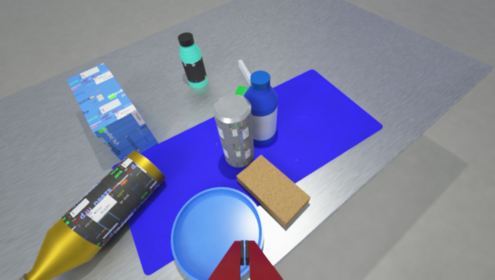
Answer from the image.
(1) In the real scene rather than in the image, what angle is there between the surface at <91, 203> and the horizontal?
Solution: About 4 deg
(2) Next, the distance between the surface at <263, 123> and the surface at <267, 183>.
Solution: About 0.098 meters
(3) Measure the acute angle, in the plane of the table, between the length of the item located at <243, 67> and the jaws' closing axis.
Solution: About 70 deg
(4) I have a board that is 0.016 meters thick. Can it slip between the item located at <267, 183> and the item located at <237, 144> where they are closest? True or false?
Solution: False
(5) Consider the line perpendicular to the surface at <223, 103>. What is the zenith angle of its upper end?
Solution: About 0 deg
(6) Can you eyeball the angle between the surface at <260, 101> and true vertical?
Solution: About 29 deg
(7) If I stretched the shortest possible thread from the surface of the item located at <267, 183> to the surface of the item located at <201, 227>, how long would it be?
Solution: About 0.010 meters
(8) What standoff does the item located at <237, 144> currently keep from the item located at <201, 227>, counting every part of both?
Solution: About 0.046 meters
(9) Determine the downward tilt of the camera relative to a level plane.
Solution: About 56 deg
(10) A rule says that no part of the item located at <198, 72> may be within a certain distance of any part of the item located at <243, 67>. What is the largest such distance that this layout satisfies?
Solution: About 0.083 meters
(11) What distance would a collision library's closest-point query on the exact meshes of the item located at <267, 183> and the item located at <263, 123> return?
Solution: About 0.033 meters
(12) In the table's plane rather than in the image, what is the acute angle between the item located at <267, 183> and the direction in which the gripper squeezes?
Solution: About 48 deg
